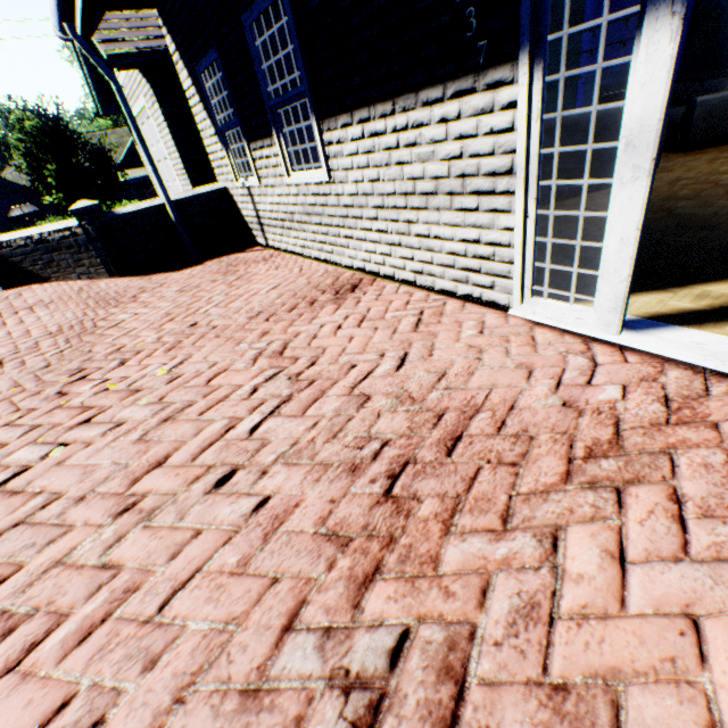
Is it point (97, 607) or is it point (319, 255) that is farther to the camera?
point (319, 255)

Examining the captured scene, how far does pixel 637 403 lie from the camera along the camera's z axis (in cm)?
190

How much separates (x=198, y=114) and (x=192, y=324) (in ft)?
14.9

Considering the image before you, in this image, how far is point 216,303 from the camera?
4.34m

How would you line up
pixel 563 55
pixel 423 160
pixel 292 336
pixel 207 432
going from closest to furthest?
pixel 207 432 → pixel 423 160 → pixel 292 336 → pixel 563 55

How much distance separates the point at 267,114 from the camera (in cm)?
435

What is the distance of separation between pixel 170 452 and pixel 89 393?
137 centimetres

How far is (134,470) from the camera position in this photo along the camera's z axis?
6.91ft

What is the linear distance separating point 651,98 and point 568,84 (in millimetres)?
11696

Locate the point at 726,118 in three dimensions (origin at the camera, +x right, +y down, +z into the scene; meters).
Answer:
(5.66, -3.83, 5.68)

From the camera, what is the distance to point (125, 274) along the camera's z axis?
6.19 meters

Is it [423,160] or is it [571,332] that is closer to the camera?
[571,332]

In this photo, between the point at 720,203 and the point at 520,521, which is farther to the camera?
the point at 720,203

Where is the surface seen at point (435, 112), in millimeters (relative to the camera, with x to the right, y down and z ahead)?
(497, -1760, 2543)

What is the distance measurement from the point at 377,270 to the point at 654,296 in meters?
2.45

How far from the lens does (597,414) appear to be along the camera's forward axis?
188 cm

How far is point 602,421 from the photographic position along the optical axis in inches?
72.2

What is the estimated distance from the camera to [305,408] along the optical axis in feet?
7.62

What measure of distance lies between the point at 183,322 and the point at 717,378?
440 centimetres

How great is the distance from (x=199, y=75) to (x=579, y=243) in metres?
5.70

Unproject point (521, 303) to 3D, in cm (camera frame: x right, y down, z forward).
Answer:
(117, -45, 270)

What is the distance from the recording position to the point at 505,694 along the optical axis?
1.04m

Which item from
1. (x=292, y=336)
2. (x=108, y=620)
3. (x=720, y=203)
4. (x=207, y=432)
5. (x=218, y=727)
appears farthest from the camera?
(x=720, y=203)
